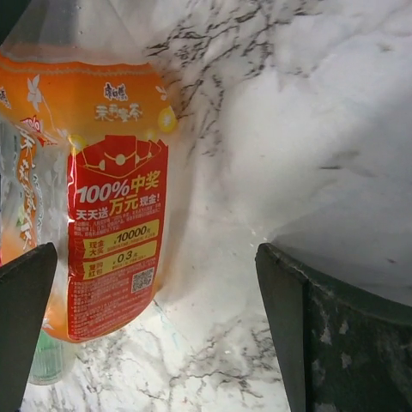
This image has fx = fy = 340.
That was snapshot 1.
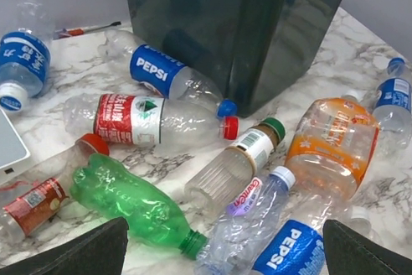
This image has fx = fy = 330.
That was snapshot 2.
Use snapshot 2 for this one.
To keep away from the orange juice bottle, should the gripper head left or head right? left
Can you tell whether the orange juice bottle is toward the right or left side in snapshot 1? left
